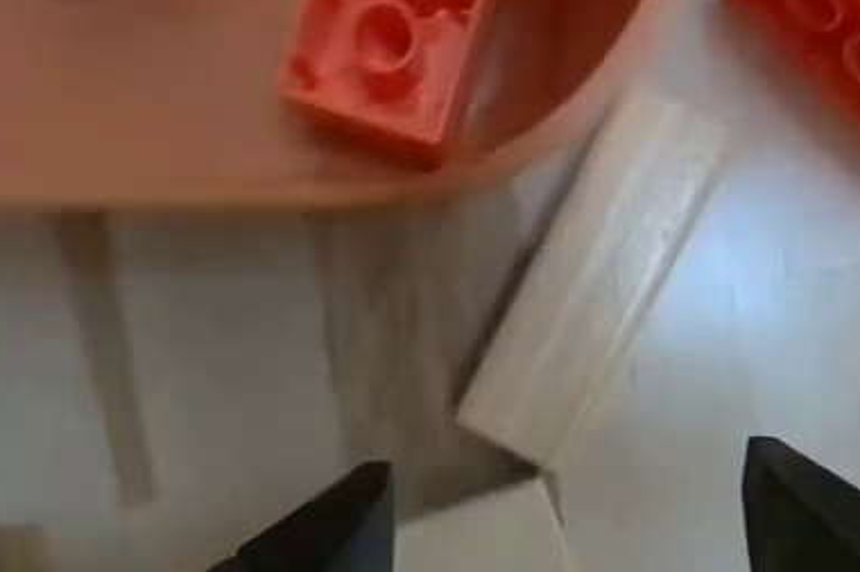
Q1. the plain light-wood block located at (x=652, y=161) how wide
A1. Roughly 2.5 centimeters

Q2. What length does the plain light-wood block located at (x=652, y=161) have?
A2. Roughly 7.6 centimeters

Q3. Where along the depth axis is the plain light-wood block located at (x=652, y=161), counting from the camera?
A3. Roughly 14.6 centimeters

